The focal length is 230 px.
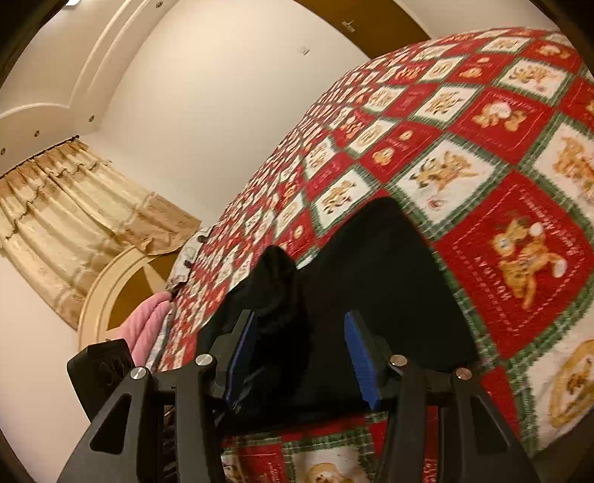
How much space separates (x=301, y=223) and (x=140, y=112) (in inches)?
108.86

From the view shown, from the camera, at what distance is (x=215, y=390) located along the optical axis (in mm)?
62

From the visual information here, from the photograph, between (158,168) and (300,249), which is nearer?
(300,249)

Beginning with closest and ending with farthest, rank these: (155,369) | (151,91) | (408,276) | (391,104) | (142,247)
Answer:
(408,276) < (391,104) < (155,369) < (142,247) < (151,91)

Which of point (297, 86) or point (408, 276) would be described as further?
point (297, 86)

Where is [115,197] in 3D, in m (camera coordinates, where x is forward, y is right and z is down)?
(1.575, -1.629, -0.427)

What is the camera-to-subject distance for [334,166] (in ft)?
1.208

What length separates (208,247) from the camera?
48.62 inches

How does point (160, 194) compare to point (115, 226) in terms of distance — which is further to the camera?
point (160, 194)

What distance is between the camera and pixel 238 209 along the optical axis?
1061mm

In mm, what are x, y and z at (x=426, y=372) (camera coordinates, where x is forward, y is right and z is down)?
(66, 49, 48)

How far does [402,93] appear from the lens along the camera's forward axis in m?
0.327

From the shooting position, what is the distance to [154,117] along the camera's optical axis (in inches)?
75.97

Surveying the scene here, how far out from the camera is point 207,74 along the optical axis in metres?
1.803

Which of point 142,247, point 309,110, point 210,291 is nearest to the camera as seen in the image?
point 210,291

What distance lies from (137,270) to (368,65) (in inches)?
71.84

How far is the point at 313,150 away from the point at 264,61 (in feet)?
6.880

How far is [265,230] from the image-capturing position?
51.2 cm

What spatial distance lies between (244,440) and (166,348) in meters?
0.758

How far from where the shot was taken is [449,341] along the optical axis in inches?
3.90

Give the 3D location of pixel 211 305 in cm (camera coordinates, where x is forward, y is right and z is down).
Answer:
(50.5, -20.4, 14.8)

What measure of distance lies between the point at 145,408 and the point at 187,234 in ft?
6.878

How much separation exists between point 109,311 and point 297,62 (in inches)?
104.31
